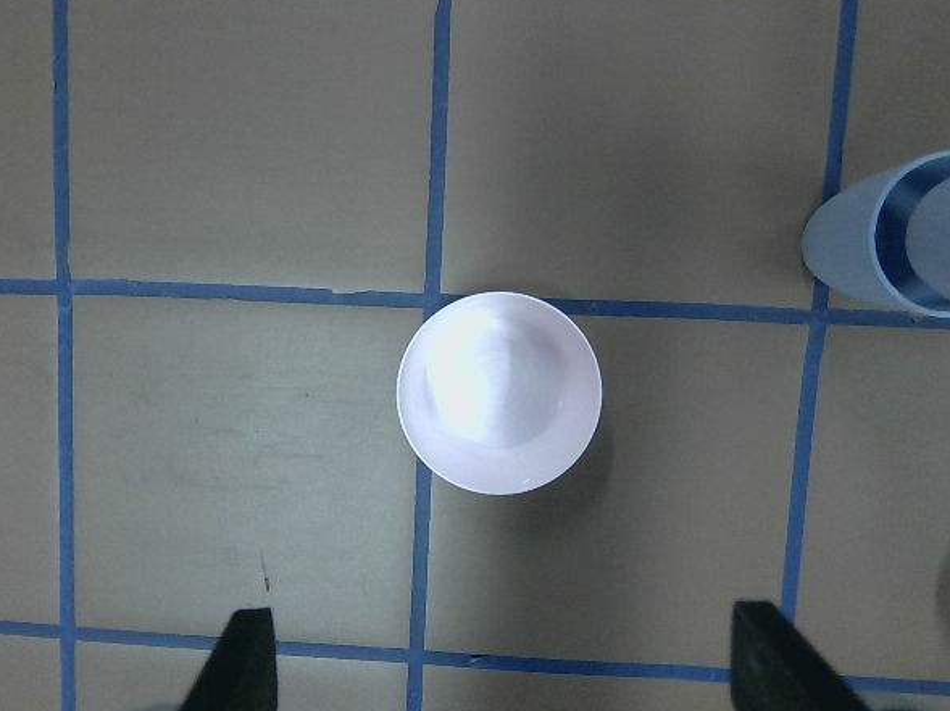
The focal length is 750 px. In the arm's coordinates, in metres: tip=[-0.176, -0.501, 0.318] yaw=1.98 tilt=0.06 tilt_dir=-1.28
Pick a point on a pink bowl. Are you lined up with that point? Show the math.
Pink bowl: at (499, 389)
Where the gripper would land: (488, 394)
Offset right in the picture: about 0.007 m
Offset up in the picture: about 0.003 m
Picture right, in the arm's axes = (cos(yaw), sin(yaw)) = (cos(1.98), sin(1.98)) = (-0.398, 0.917)
Picture up, in the arm's axes = (-sin(yaw), cos(yaw)) = (-0.917, -0.398)
Move = offset right * picture right + offset up * picture up = 0.007 * (-0.398, 0.917) + 0.003 * (-0.917, -0.398) = (-0.006, 0.005) m
New position = tip + move = (-0.176, -0.501) + (-0.006, 0.005) = (-0.182, -0.496) m
Distance to move = sqrt((-0.006)^2 + 0.005^2) = 0.008 m
Lined up (within 0.02 m)? 0.008 < 0.02, so yes
